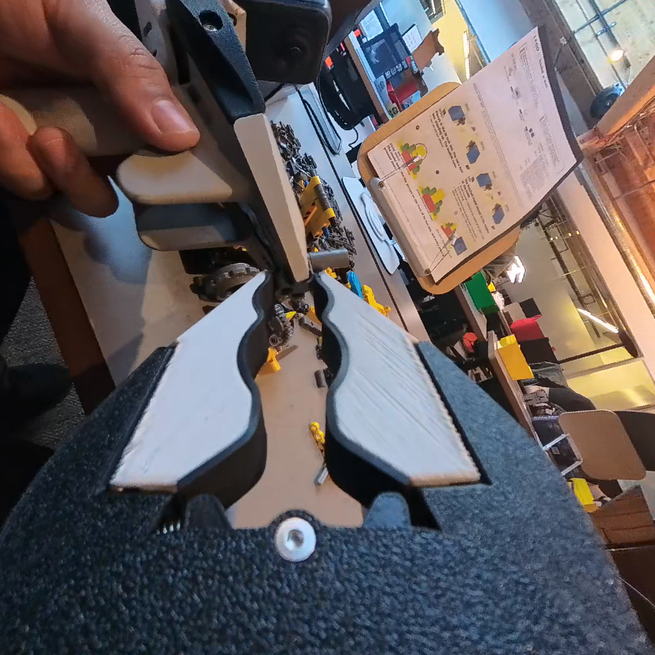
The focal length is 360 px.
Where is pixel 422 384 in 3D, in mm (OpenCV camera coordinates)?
(22, 13, 87)

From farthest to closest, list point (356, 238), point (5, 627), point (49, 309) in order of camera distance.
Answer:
point (356, 238), point (49, 309), point (5, 627)

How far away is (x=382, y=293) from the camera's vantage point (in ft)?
2.156

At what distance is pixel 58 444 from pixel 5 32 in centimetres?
82.2

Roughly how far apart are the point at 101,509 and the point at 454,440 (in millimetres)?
65

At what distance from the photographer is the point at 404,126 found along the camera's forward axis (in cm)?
61.6

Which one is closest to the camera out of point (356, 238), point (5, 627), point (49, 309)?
point (5, 627)

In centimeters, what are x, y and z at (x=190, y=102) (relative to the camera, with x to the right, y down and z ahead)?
(-5.6, -9.2, 13.6)

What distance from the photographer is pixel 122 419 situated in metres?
0.072

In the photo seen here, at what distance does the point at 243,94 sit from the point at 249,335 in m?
0.095

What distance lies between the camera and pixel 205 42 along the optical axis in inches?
4.83

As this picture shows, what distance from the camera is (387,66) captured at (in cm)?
245.3

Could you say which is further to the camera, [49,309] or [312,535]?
[49,309]

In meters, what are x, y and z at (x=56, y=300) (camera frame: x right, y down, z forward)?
(-0.137, -0.014, 0.169)

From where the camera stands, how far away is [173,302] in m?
0.221

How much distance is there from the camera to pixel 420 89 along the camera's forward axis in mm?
2067

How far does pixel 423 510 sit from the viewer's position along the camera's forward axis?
0.064 metres

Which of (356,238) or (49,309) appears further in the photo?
(356,238)

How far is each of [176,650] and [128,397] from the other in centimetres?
4.9

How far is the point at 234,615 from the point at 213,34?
0.534 feet

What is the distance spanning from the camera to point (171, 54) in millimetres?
139
